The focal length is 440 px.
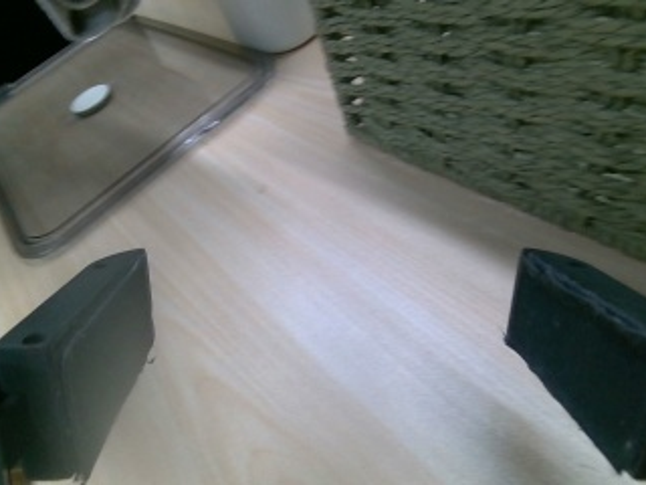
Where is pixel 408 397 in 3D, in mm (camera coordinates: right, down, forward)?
(27, 49, 140)

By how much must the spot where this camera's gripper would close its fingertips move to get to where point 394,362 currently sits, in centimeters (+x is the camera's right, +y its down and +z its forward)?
(2.3, 3.4, 3.6)

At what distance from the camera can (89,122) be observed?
333mm

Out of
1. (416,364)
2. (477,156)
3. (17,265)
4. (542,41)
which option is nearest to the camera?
(542,41)

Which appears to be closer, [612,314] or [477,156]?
[612,314]

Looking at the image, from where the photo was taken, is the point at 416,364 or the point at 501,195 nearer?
the point at 416,364

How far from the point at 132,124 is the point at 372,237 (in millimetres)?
218

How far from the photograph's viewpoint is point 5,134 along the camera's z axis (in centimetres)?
37.0

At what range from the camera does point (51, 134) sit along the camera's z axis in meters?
0.340

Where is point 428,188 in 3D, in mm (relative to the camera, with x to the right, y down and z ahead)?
(45, -23, 190)

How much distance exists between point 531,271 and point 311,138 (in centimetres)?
16.7

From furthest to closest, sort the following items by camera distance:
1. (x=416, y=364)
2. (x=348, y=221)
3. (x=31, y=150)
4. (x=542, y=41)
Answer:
1. (x=31, y=150)
2. (x=348, y=221)
3. (x=416, y=364)
4. (x=542, y=41)

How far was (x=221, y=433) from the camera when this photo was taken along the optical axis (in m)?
0.150

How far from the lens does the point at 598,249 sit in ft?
0.500

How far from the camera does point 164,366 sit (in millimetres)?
174

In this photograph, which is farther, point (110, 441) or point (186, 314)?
point (186, 314)

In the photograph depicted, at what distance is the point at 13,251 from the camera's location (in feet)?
0.837

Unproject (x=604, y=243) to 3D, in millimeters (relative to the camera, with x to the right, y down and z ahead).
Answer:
(93, 0, 151)

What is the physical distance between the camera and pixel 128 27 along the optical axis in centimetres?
44.4

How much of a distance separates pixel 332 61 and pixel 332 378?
0.134 meters

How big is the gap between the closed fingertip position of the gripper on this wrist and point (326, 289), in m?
0.062

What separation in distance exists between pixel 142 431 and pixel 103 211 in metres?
0.145

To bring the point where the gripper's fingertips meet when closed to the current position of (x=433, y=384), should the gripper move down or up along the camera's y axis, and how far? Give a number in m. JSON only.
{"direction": "down", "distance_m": 0.039}

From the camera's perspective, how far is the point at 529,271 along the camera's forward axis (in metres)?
0.090

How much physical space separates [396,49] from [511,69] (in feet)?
0.147

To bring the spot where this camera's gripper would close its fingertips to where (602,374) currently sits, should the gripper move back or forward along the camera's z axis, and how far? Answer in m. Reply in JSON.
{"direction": "back", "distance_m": 0.041}
